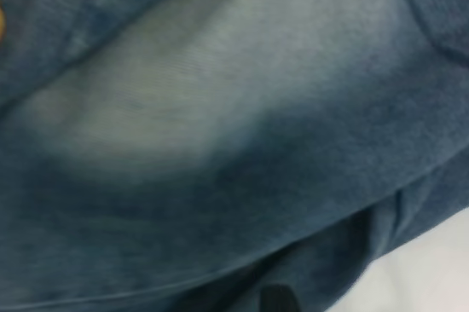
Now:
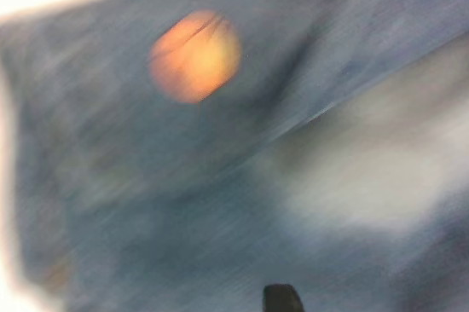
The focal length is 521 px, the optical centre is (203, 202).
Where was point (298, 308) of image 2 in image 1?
on the gripper
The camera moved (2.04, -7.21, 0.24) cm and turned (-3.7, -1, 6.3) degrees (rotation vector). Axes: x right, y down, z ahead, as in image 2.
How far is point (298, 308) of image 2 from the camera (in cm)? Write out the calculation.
In image 1: it moves with the camera, so can't triangulate
Estimated depth ≈ 11.2 cm
